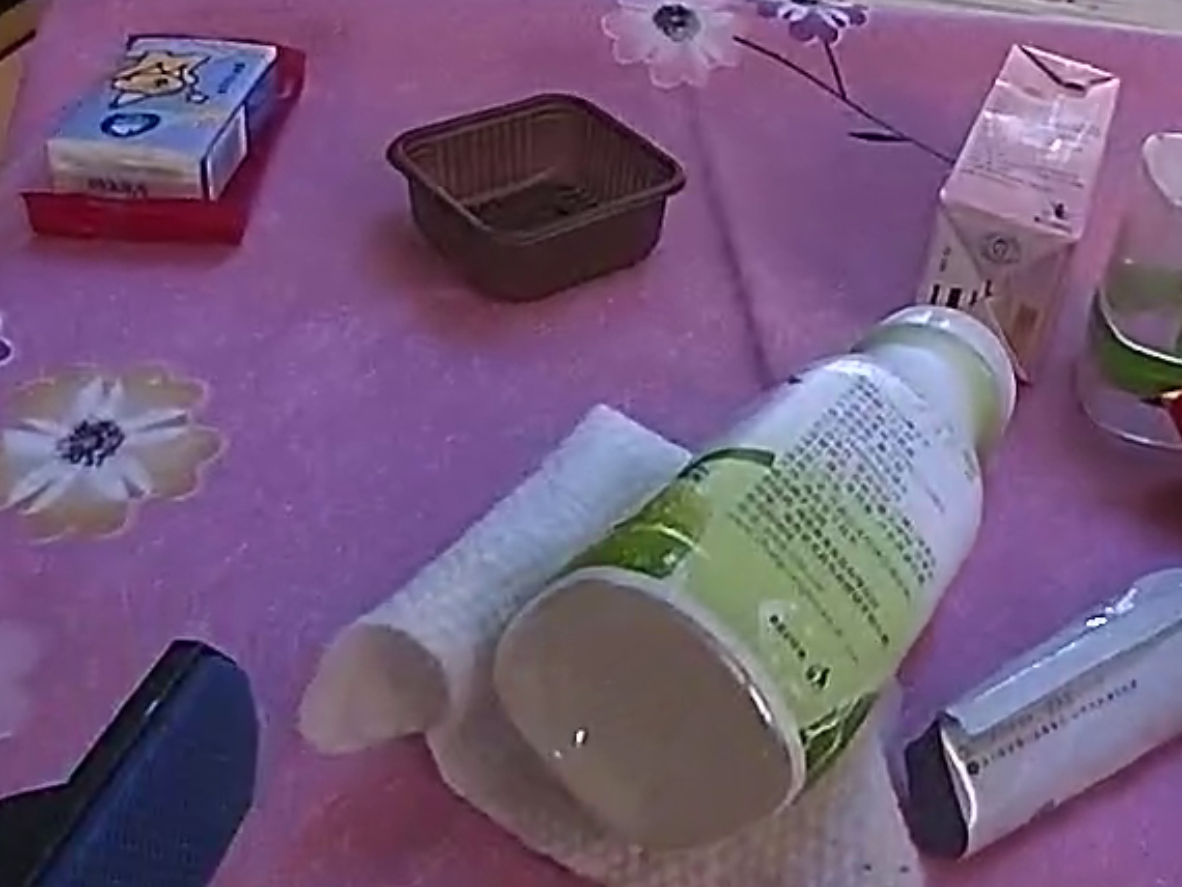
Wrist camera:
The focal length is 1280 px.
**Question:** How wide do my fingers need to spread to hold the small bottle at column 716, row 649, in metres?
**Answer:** 0.05

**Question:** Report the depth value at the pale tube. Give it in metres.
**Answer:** 0.24

